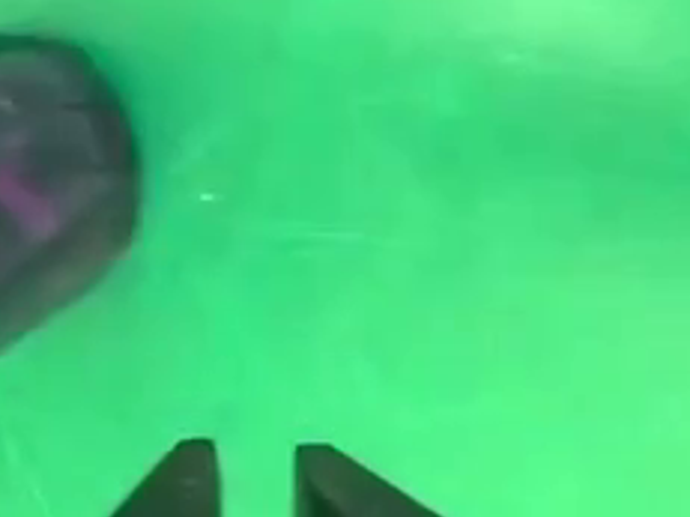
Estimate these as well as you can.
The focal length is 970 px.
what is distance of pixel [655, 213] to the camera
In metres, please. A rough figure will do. 0.18 m
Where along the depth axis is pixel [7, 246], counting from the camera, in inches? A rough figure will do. 6 in
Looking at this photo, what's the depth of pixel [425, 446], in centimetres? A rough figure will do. 20 cm
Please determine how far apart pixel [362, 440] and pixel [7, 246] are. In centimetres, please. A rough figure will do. 9 cm
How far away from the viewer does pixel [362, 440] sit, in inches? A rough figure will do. 8 in
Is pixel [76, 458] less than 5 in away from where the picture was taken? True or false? false
